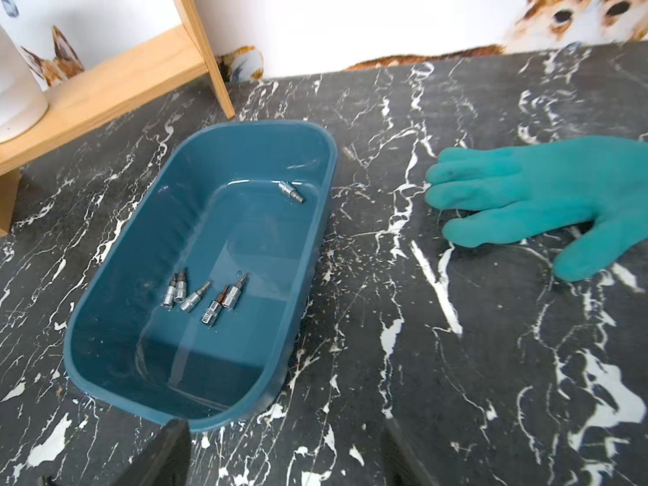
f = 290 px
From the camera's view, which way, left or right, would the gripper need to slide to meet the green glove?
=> right
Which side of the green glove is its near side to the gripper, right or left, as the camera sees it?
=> left
